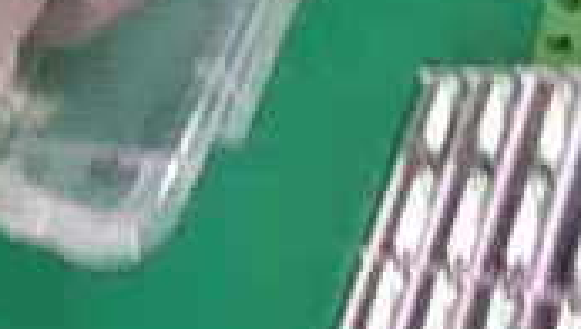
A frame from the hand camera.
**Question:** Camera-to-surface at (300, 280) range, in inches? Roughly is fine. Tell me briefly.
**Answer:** Somewhere near 22 in.

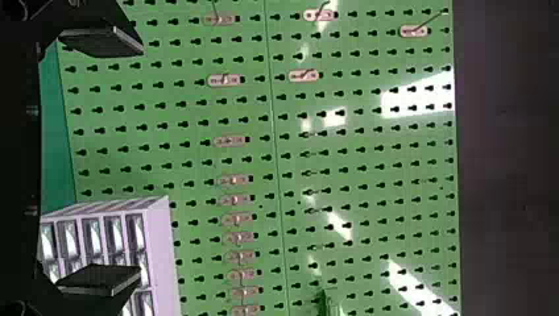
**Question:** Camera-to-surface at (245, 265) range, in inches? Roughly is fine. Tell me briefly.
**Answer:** Somewhere near 29 in.

